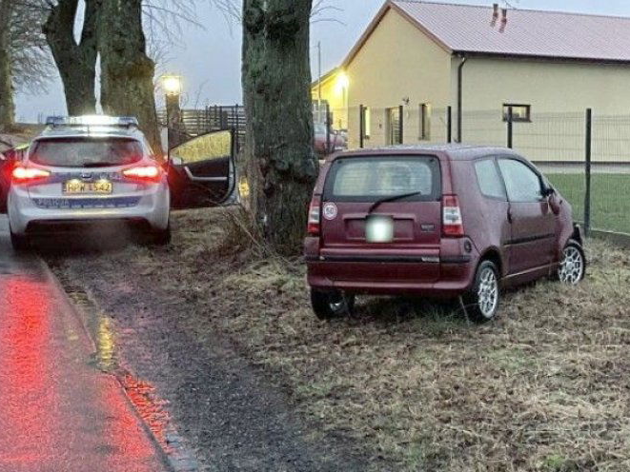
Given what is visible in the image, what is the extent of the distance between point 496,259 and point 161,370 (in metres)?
2.85

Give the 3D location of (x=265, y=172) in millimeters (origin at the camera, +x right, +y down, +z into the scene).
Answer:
(-560, -716, 10647)

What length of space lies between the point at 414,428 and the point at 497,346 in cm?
177

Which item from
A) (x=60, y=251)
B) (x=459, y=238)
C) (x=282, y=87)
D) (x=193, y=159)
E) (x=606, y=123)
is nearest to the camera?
(x=459, y=238)

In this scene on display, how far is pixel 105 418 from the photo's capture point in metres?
5.74

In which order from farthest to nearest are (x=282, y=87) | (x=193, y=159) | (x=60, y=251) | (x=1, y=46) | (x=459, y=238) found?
(x=1, y=46), (x=193, y=159), (x=60, y=251), (x=282, y=87), (x=459, y=238)

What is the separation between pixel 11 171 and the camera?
12.7 meters

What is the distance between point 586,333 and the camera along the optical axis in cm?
711

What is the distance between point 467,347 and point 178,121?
24.7 metres

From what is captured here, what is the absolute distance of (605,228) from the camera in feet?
43.2

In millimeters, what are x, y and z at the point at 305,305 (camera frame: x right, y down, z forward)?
(-87, 636, 8563)

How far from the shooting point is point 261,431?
5.50m

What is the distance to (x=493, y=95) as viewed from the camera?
34650 mm

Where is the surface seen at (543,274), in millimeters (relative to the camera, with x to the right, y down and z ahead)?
(2113, 357, 8767)

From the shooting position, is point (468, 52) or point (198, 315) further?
point (468, 52)

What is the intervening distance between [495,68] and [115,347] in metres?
29.2

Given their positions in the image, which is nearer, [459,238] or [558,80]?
[459,238]

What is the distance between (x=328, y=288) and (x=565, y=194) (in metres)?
11.4

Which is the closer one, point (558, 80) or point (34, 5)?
point (34, 5)

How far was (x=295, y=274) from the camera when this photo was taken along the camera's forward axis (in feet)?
32.3

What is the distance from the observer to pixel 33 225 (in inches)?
468

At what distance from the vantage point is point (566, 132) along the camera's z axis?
103 feet

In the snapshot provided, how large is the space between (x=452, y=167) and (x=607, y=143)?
53.5ft
